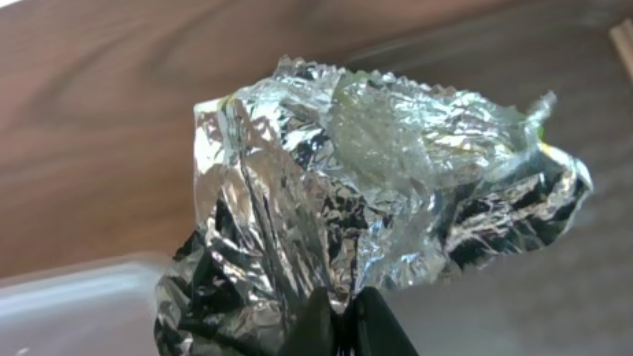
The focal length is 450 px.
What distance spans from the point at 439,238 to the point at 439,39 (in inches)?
8.48

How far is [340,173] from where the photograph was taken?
104mm

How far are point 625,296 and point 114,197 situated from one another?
0.327 meters

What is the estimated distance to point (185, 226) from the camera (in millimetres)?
301

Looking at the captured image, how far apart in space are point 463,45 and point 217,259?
9.79 inches

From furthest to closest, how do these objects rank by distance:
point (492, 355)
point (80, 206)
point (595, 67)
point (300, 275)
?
point (80, 206)
point (595, 67)
point (492, 355)
point (300, 275)

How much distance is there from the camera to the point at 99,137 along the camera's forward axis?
323 millimetres

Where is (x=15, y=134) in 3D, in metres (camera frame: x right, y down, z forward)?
(-0.217, -0.032, 0.333)

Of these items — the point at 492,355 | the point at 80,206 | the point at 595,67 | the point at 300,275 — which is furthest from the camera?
the point at 80,206

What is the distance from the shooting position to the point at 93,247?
0.306 metres

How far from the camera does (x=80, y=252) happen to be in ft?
1.006

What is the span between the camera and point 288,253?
0.349ft

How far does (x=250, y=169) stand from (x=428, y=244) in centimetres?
5.2

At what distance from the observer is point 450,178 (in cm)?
11.5

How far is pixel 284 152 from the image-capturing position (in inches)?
4.10

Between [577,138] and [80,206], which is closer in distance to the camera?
[577,138]

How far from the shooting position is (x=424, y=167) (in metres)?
0.113

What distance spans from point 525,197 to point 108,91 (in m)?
0.302

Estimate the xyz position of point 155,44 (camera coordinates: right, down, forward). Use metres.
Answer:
(-0.119, -0.099, 0.332)

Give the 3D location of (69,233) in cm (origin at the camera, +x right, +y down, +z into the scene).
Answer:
(-16.5, 3.7, 31.1)

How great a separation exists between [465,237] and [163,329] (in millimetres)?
83

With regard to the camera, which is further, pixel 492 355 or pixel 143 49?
pixel 143 49

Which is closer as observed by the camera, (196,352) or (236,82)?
(196,352)
